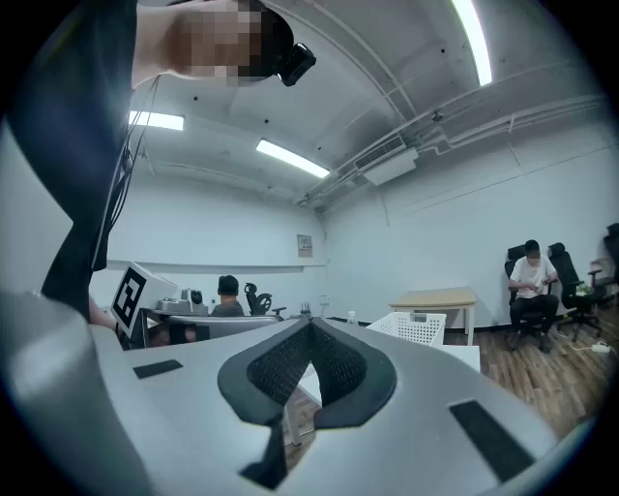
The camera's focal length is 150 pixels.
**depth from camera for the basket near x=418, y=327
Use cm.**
Roughly 50.7 cm

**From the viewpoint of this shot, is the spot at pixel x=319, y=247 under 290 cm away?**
Nope

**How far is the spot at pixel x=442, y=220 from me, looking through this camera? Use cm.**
Roughly 191.9 cm

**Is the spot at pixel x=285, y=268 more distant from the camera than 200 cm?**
Yep

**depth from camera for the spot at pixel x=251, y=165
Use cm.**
Roughly 252.4 cm

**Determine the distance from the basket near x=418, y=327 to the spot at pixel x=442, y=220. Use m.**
Roughly 2.359 m

